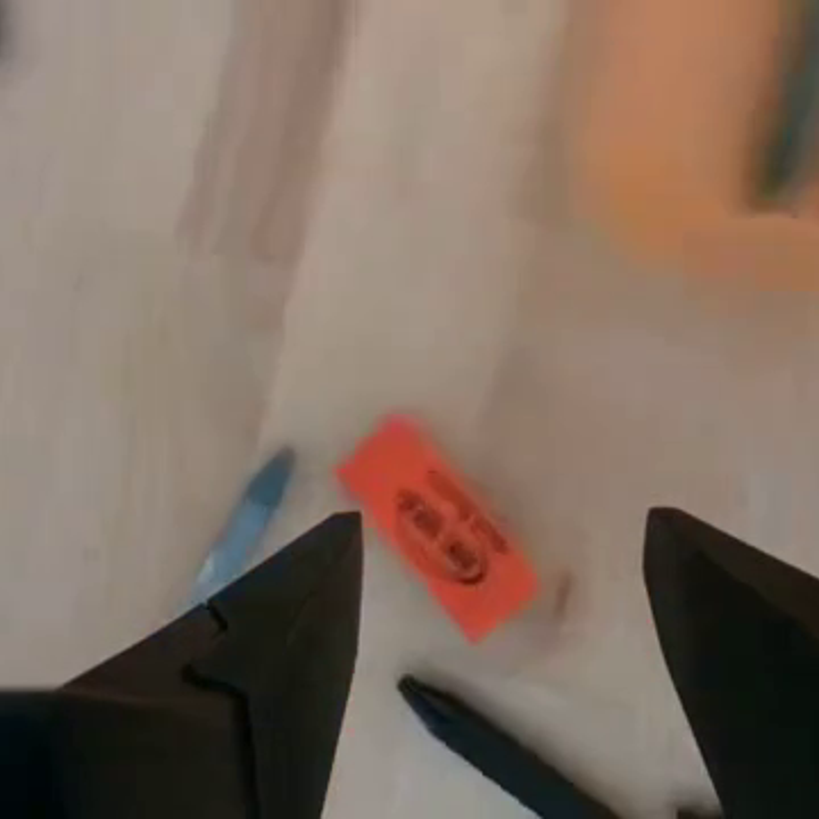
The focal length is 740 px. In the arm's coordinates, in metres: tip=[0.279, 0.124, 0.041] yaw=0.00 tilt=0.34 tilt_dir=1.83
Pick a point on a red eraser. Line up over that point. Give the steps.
Red eraser: at (433, 524)
Going straight down, the gripper lands at: (502, 492)
Offset right in the picture ≈ -0.015 m
Offset up in the picture ≈ -0.007 m
Picture right, in the arm's axes = (cos(yaw), sin(yaw)) = (cos(0.00), sin(0.00)) = (1.000, 0.000)
Picture up, in the arm's axes = (-sin(yaw), cos(yaw)) = (0.000, 1.000)
Move = offset right · picture right + offset up · picture up = -0.015 · (1.000, 0.000) + (-0.007) · (0.000, 1.000) = (-0.015, -0.007) m
New position = tip + move = (0.279, 0.124) + (-0.015, -0.007) = (0.264, 0.117) m
Distance to move = √((-0.015)² + (-0.007)²) = 0.017 m
Already lined up (within 0.02 m)? 0.017 < 0.02, so yes
